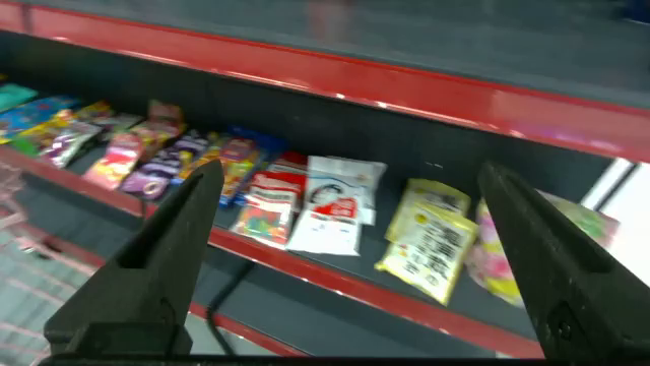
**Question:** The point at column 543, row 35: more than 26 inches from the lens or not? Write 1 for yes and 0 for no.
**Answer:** 0

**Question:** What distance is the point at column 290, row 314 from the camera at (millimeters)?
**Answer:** It's roughly 985 millimeters from the lens.

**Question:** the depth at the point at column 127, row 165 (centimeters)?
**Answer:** It's roughly 82 centimeters from the lens.

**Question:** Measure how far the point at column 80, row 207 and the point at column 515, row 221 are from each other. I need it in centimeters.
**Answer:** Approximately 154 centimeters.

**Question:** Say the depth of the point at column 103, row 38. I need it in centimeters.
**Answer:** I'd say 44 centimeters.

